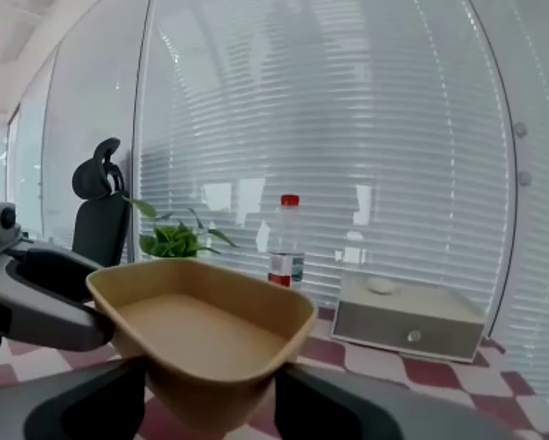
<question>Check whether the distance from the camera to the container seen at (203, 323) is below 23 cm.</question>
<answer>Yep.</answer>
<question>For my depth test, please say which of pixel (344, 330) and pixel (324, 178) is the farther object.</question>
<answer>pixel (324, 178)</answer>
<question>Which of the office chair seen at (99, 204) and pixel (285, 220) is at the front, depth-wise?</question>
<answer>pixel (285, 220)</answer>
<question>Find the distance between pixel (163, 394) and the camera. Report lengths in cm. Just the number.</question>
<answer>6.5</answer>
<question>Pixel (365, 218) is how far from the camera? Report lengths in cm. Just the number.</question>
<answer>47.8</answer>
<question>Camera-to-pixel (311, 275) range? Report lengths in cm. Just the number.</question>
<answer>50.3</answer>
<question>Depth estimate for pixel (341, 87), please. Report lengths in cm. Just the number.</question>
<answer>48.4</answer>
<question>how far the container seen at (203, 323) from the office chair seen at (99, 204)
Report lengths in cm. Just the number.</question>
<answer>65.4</answer>
